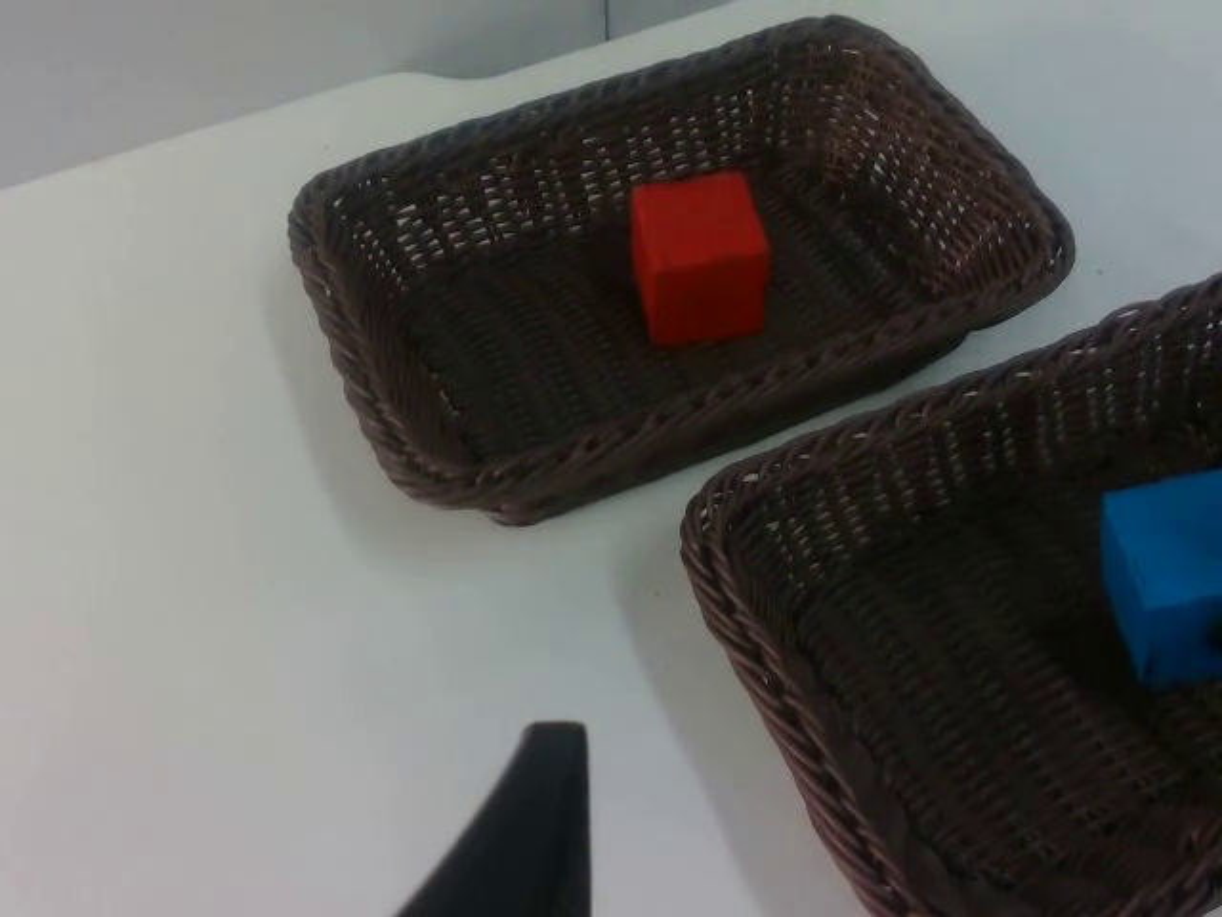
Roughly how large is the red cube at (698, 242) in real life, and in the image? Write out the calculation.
Actual size ≈ 6.8 cm
Edges: (688, 180), (715, 338)
Apparent size = √((715 − 688)² + (338 − 180)²) = 160 px
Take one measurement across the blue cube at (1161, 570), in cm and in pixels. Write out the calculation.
Actual size ≈ 7.3 cm
Edges: (1161, 482), (1161, 688)
Apparent size = 688 − 482 = 206 px
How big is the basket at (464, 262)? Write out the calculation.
Actual size ≈ 29.3 cm
Edges: (345, 376), (993, 141)
Apparent size = √((993 − 345)² + (376 − 141)²) = 689 px
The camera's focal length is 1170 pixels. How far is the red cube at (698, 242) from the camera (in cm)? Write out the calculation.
Depth = focal length × actual size ÷ apparent size = 1170 × 6.8 ÷ 160 = 49.7 cm
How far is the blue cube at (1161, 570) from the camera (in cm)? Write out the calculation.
Depth = focal length × actual size ÷ apparent size = 1170 × 7.3 ÷ 206 = 41.5 cm
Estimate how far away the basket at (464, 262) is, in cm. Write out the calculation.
Depth = focal length × actual size ÷ apparent size = 1170 × 29.3 ÷ 689 = 49.8 cm
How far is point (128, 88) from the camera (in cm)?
60.3
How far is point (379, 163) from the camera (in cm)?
51.3
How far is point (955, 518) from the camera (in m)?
0.466
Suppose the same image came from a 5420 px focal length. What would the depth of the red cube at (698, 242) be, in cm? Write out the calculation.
Depth = focal length × actual size ÷ apparent size = 5420 × 6.8 ÷ 160 = 230.3 cm
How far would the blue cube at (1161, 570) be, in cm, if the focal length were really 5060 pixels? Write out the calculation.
Depth = focal length × actual size ÷ apparent size = 5060 × 7.3 ÷ 206 = 179.3 cm
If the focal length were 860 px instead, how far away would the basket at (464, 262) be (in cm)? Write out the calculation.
Depth = focal length × actual size ÷ apparent size = 860 × 29.3 ÷ 689 = 36.6 cm
